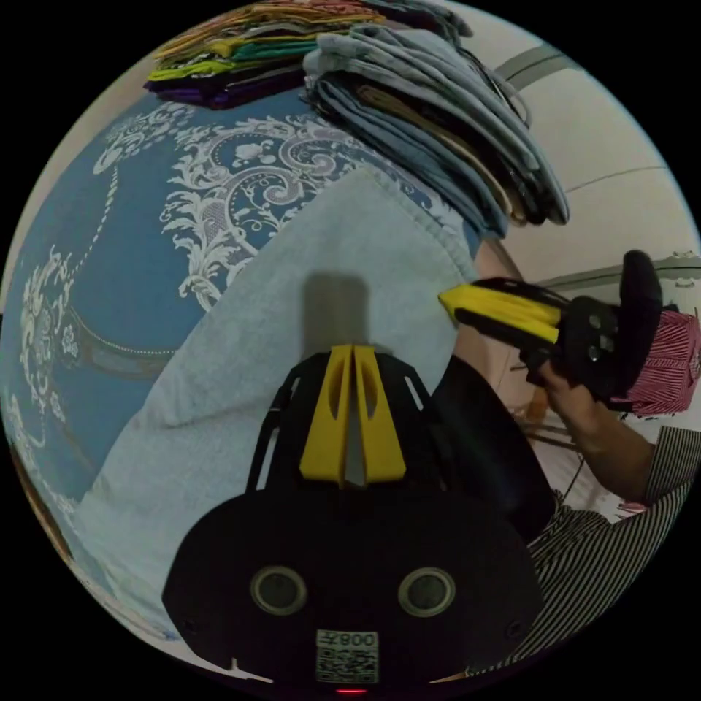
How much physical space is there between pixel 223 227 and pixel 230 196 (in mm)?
52

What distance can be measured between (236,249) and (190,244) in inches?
2.68

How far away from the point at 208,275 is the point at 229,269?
0.028m

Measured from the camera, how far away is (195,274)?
0.628 feet

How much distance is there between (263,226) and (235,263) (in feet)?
0.200

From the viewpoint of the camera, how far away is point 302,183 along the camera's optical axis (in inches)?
8.79

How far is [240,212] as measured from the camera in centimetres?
20.2

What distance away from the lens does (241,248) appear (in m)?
0.207

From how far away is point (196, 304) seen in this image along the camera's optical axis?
0.639ft

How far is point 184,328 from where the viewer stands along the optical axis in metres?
0.191

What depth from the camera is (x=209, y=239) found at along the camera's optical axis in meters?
0.193

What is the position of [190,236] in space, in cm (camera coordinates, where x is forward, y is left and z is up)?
(18.3, 21.3, 15.8)

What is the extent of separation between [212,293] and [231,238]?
75 mm

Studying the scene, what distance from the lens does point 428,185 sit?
285mm

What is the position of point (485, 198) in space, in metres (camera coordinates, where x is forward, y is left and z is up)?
(0.240, -0.223, 0.273)

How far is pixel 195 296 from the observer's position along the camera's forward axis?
194 mm

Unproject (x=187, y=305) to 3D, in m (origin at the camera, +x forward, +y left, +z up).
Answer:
(0.191, 0.201, 0.063)
